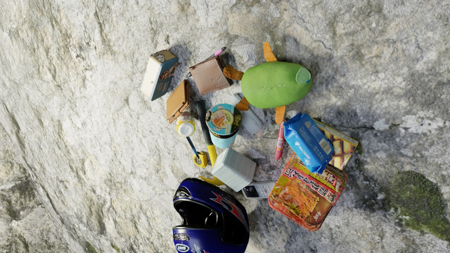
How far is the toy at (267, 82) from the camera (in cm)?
86.4
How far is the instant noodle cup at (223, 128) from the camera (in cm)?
100.4
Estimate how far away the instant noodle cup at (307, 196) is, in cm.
91.7
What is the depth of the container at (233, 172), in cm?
104.7
